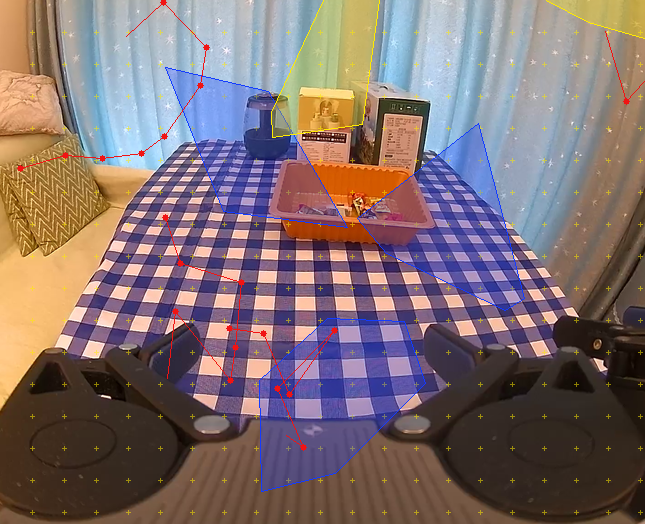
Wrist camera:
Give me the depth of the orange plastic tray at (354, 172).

Looks like 27.7 inches.

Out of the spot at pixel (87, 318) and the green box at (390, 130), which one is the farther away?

The green box at (390, 130).

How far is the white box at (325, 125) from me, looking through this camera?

The white box at (325, 125) sits about 31.4 inches away.

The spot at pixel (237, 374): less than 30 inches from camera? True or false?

True.

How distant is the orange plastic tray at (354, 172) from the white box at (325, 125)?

Best guess: 7.3 inches.

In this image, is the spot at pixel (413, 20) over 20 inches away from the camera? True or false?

True.

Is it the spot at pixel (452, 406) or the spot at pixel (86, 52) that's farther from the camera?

The spot at pixel (86, 52) lies farther out.

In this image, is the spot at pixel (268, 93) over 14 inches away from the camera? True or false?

True.

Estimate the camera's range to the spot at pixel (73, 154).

I'd say 42.8 inches.

